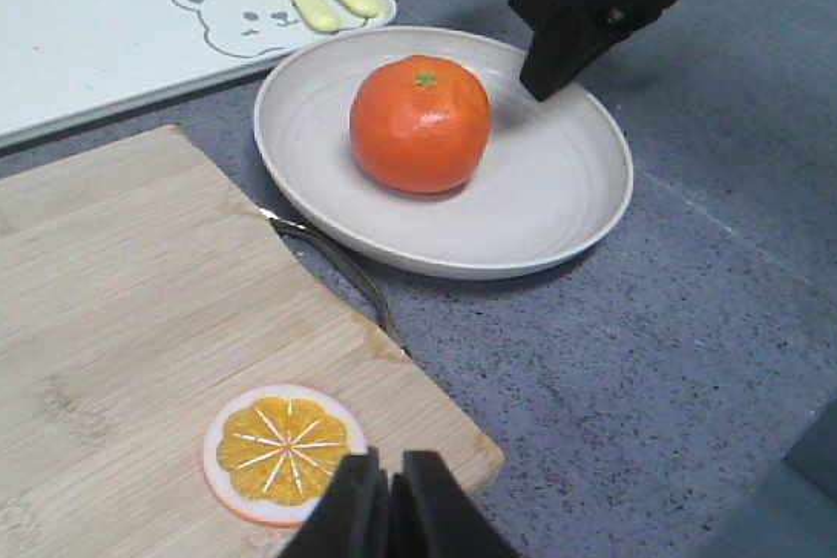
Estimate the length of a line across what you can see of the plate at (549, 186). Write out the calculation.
Physical size ≈ 19.5 cm
Opposite edges: (254, 115), (630, 190)
Size in the image = sqrt((630 - 254)^2 + (190 - 115)^2) = 383 px
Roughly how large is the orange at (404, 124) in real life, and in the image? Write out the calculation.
Physical size ≈ 7.4 cm
Opposite edges: (350, 124), (491, 124)
Size in the image = 491 - 350 = 141 px
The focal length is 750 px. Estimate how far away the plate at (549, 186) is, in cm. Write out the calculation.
Depth = focal length * physical size / size in the image = 750 * 19.5 / 383 = 38.2 cm
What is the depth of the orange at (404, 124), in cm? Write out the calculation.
Depth = focal length * physical size / size in the image = 750 * 7.4 / 141 = 39.4 cm
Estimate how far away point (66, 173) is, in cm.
34.9
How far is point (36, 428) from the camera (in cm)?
26.7
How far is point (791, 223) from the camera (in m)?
0.430
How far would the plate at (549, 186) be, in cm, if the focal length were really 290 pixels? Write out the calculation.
Depth = focal length * physical size / size in the image = 290 * 19.5 / 383 = 14.8 cm
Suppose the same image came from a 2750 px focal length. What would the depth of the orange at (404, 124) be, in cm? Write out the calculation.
Depth = focal length * physical size / size in the image = 2750 * 7.4 / 141 = 144.3 cm
